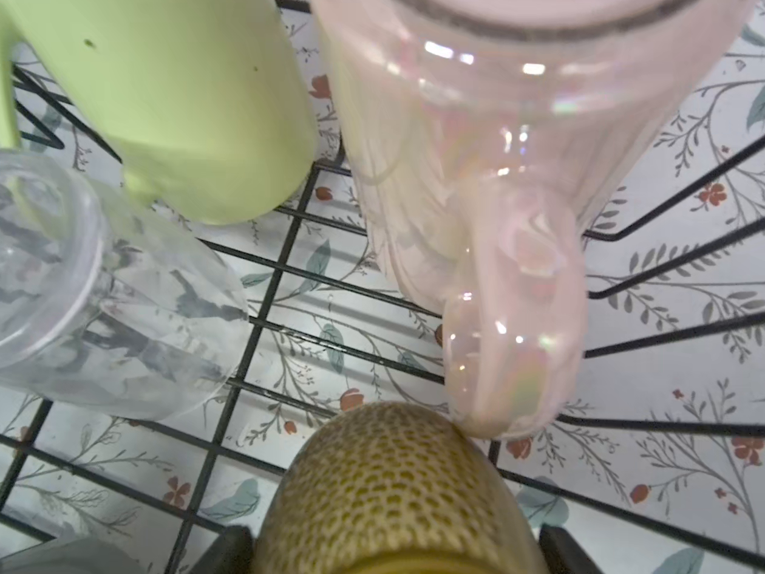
So in this shot, is the yellow-green mug at pixel (164, 46) right or left of the pink mug at pixel (459, 124)? -> left
The amber tumbler is the goal; which way does the yellow-green mug at pixel (164, 46) move relative to the camera: farther or closer? -> closer
Determine whether the amber tumbler is down or up from the pink mug at pixel (459, 124) in the image. -> down
Tell me whether the yellow-green mug at pixel (164, 46) has to head closer to the camera or farther from the camera to reach the pink mug at pixel (459, 124). -> closer
Up or down in the image: which way must the amber tumbler move to reach the yellow-green mug at pixel (164, 46)? -> up
